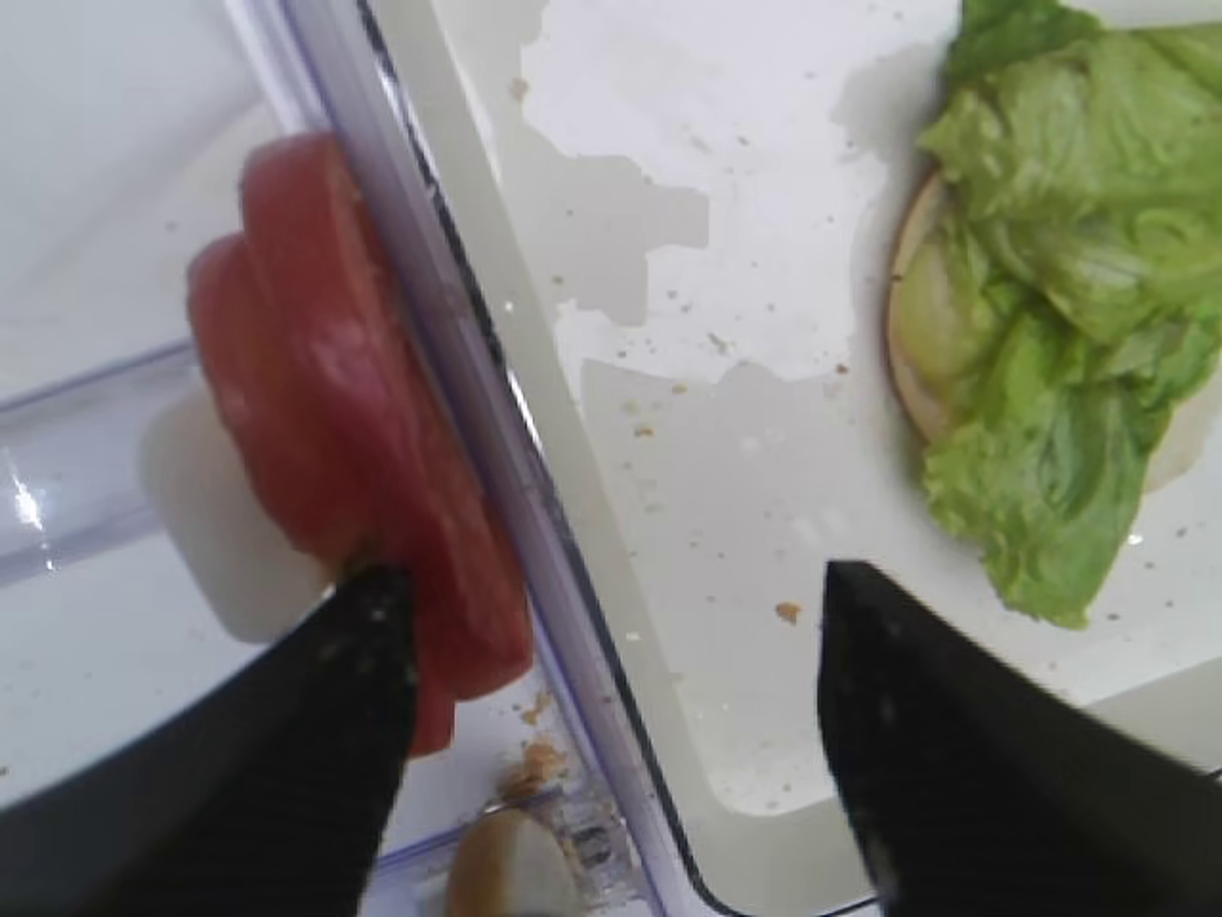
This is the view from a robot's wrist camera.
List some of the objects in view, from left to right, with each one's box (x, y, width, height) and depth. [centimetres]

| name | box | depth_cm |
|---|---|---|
| red tomato slice | [187, 235, 187, 334] | 12.9 |
| red tomato slice | [242, 136, 291, 563] | 12.5 |
| round bread slice | [886, 174, 336, 319] | 19.9 |
| green lettuce leaf | [897, 0, 325, 627] | 17.0 |

